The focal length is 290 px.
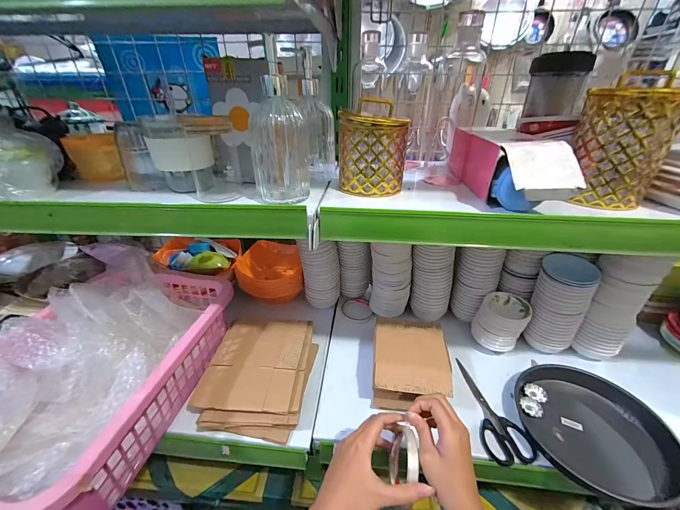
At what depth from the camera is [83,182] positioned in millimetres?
498

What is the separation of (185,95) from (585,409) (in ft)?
3.521

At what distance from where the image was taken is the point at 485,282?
2.047ft

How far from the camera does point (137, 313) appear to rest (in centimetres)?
53.8

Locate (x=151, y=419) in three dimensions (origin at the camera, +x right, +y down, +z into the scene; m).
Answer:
(-0.282, 0.245, 0.428)

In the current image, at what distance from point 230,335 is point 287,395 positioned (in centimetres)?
19.8

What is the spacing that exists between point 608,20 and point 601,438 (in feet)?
8.318

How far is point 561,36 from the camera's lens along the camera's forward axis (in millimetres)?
1903

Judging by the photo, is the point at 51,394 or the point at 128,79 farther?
the point at 128,79

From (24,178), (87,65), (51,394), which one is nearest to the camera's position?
(24,178)

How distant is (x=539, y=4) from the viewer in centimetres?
185.2

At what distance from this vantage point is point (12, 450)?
15.11 inches

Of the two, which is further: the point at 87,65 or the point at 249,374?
the point at 87,65

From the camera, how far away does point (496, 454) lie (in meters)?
0.449

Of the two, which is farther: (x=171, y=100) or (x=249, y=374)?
(x=171, y=100)

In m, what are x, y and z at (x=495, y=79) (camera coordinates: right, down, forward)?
(1.165, -1.315, 2.146)

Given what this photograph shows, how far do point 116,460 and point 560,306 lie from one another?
0.759 m

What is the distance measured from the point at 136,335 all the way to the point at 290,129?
423 mm

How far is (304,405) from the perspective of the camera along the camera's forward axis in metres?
0.519

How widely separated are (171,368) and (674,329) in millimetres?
1006

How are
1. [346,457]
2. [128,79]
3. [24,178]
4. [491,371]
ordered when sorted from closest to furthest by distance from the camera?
[346,457] < [24,178] < [491,371] < [128,79]

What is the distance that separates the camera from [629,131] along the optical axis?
1.108ft

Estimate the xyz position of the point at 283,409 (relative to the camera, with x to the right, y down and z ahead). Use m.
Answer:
(-0.092, 0.252, 0.468)
